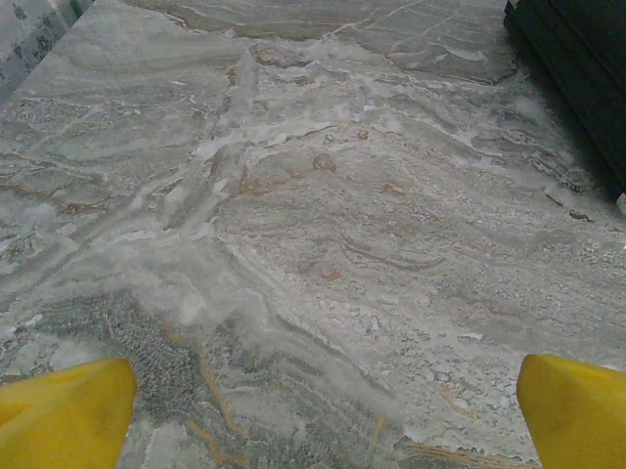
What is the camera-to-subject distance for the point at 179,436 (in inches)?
5.76

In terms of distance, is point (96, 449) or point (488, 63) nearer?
point (96, 449)

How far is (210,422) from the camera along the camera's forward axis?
0.15m

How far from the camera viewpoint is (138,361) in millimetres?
164

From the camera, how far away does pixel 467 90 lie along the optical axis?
0.856 feet

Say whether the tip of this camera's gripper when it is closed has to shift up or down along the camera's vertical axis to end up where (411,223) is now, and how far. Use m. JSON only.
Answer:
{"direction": "up", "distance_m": 0.041}

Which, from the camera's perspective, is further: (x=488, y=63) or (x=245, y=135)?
(x=488, y=63)

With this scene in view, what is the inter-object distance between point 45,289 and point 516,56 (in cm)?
33.7

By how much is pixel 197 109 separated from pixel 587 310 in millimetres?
252

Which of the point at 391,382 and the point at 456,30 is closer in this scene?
the point at 391,382

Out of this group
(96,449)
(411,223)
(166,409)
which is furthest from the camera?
(411,223)

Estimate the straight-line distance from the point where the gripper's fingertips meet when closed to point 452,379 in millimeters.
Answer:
84

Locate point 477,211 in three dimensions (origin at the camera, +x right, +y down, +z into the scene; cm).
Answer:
(8.4, -1.2, 20.1)

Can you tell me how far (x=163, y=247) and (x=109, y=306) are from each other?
0.04 meters

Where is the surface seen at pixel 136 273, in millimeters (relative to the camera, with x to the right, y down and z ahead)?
(-90, 19, 189)

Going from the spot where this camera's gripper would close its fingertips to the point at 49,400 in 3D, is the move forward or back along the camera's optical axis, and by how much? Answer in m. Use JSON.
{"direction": "back", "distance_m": 0.023}

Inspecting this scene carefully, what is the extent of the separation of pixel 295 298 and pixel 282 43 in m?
0.23

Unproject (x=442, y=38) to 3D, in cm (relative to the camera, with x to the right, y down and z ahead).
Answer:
(9.8, -15.5, 30.0)

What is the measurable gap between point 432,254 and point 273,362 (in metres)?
0.09

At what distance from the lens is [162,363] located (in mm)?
163

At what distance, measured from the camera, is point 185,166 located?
23.0 centimetres

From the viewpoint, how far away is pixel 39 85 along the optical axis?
28.7cm

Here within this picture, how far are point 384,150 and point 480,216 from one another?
68 mm

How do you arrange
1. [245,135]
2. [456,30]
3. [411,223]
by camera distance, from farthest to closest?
[456,30]
[245,135]
[411,223]

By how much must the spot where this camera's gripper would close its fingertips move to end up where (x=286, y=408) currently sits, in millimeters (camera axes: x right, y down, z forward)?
(-14, 33, 57)

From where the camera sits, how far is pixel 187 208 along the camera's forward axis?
0.694 feet

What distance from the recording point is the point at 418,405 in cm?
14.9
